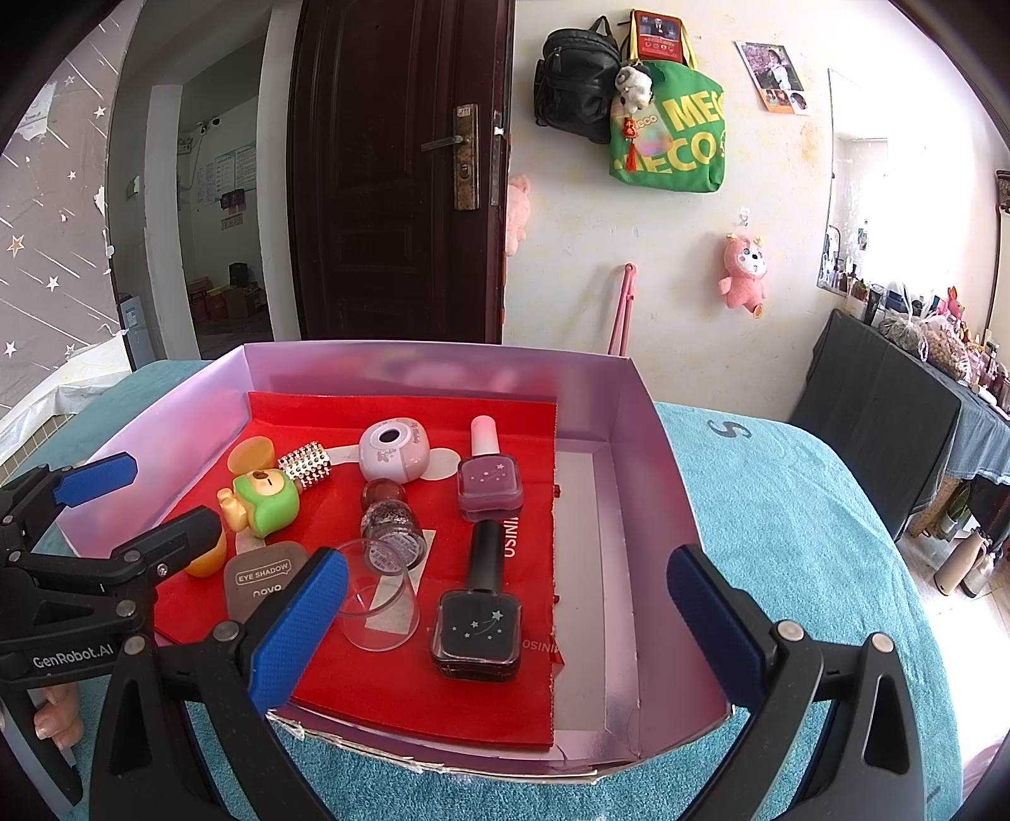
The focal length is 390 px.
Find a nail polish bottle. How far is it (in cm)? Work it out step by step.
Location: (489, 485)
Edge pixels: (457, 470), (517, 465)
Size in the image = sqrt((517 - 457)**2 + (470 - 465)**2) = 60 px
Physical size ~ 3.3 cm
Depth = focal length * physical size / size in the image = 390 * 3.3 / 60 = 21.4 cm
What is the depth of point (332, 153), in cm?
81.2
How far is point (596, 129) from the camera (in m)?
0.75
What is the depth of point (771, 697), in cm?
4.3
